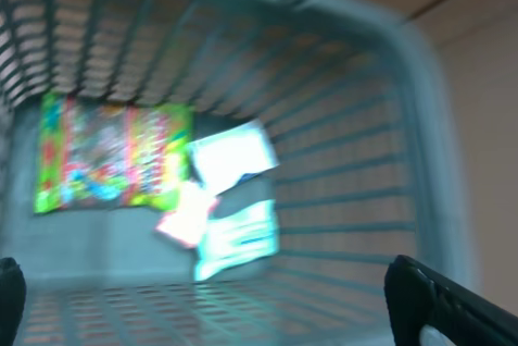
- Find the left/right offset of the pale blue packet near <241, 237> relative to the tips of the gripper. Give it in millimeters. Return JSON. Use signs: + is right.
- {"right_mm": 45}
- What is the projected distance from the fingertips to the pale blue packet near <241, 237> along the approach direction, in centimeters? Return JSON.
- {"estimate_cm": 29.4}
